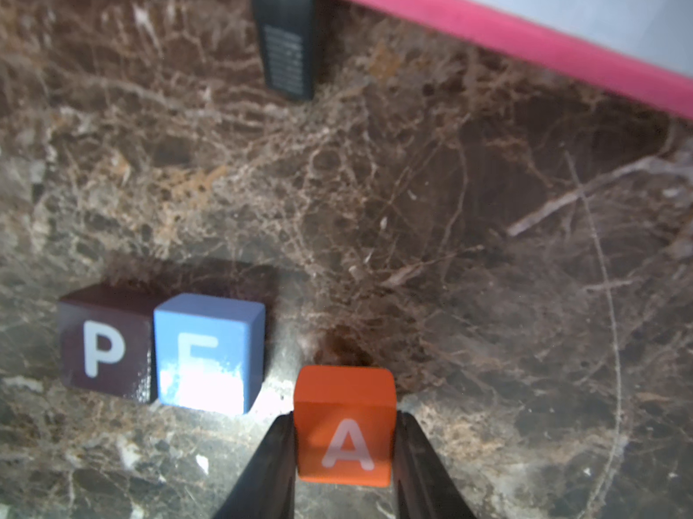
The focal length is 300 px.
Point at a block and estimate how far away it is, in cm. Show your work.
Pixel: (344, 429)
Edge pixels: (294, 423), (394, 428)
Apparent size = sqrt((394 - 294)**2 + (428 - 423)**2) = 100 px
True size ~ 2.8 cm
Distance = focal length * true size / apparent size = 300 * 2.8 / 100 = 8.4 cm
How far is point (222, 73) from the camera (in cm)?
8.6
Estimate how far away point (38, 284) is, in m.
0.106
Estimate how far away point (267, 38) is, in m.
0.064
